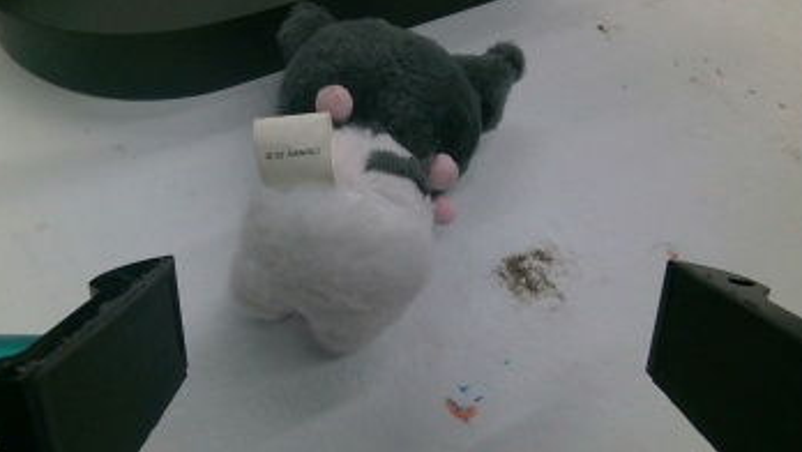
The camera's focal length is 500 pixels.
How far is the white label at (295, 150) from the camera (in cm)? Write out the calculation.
Actual span ≈ 1.6 cm
Edges: (257, 152), (330, 149)
Span in the image = √((330 − 257)² + (152 − 149)²) = 73 px
Depth = focal length × actual span / span in the image = 500 × 1.6 / 73 = 11.0 cm
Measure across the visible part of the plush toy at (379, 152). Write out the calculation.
Actual span ≈ 9.3 cm
Edges: (341, 350), (404, 31)
Span in the image = √((404 − 341)² + (350 − 31)²) = 325 px
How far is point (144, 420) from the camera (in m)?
0.078
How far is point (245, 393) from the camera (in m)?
0.140
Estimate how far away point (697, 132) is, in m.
0.213
